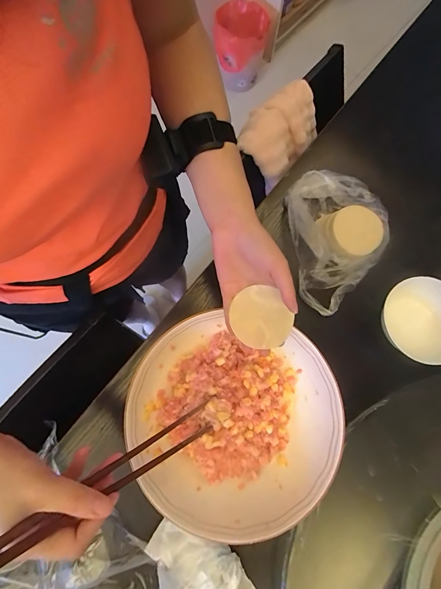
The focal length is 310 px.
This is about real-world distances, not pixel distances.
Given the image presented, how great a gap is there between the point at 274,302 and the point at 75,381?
472 millimetres

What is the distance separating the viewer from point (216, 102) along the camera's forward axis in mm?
316

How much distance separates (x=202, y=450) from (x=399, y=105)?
915mm

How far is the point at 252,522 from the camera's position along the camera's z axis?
1.204 ft

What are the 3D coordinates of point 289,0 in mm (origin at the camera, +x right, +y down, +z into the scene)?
(319, -1355, 1438)

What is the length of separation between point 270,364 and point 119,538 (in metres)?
0.293

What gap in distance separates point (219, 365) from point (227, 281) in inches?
5.03

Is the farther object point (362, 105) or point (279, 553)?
point (362, 105)

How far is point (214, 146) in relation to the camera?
0.319 metres

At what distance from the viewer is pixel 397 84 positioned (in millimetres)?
784

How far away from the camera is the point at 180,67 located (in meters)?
0.301

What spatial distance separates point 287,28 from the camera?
1.608 m

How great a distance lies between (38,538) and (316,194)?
548 mm

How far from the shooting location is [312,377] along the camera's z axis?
16.62 inches

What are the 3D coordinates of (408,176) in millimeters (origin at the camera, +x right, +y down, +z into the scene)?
(500, -315, 830)

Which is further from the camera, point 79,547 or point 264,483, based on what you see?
point 264,483

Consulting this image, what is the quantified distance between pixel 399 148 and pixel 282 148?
0.456 metres

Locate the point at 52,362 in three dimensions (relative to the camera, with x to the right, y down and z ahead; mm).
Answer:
(-245, 99, 454)

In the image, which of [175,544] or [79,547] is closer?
[79,547]

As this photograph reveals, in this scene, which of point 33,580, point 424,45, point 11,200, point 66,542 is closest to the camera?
point 11,200

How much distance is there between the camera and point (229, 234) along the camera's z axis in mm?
321

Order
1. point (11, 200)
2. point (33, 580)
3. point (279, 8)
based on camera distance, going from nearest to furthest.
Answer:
1. point (11, 200)
2. point (33, 580)
3. point (279, 8)

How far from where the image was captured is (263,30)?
1.361 m
